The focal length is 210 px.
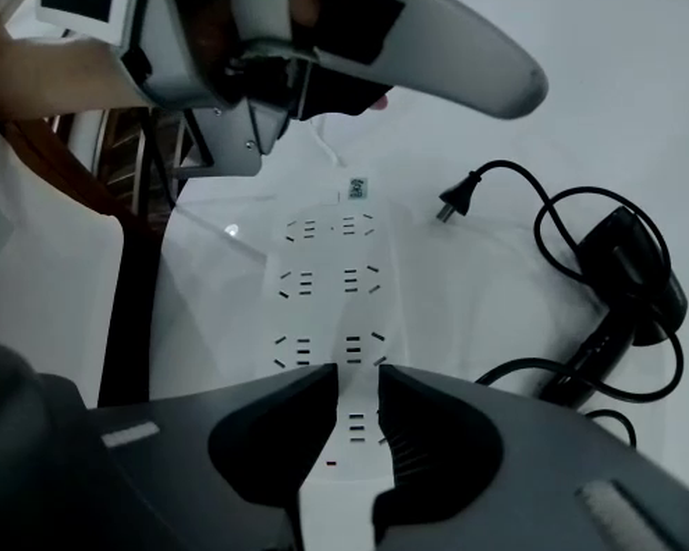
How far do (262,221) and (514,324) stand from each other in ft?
0.831

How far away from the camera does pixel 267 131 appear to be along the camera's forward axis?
8.4 cm

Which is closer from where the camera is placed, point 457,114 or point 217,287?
point 217,287

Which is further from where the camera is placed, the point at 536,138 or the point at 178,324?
the point at 536,138

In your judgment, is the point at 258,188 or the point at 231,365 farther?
the point at 258,188

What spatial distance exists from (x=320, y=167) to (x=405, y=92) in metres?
0.233

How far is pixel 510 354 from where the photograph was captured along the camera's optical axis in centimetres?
14.1

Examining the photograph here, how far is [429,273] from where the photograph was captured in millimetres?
171

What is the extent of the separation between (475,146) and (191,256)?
36.9cm

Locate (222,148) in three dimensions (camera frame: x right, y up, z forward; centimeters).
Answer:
(-6.2, 6.2, 8.7)

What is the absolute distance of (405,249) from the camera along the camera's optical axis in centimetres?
18.0

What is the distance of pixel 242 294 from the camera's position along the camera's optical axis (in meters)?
0.177

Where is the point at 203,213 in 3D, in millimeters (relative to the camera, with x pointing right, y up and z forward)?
(-162, 69, 212)

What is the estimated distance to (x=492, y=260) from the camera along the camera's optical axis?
0.555ft

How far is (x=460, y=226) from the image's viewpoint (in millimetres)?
184

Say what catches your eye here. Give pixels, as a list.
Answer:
- black hair dryer [632,276]
- white power strip [326,276]

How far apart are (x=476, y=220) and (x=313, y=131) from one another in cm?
23.2

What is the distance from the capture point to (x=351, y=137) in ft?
0.778
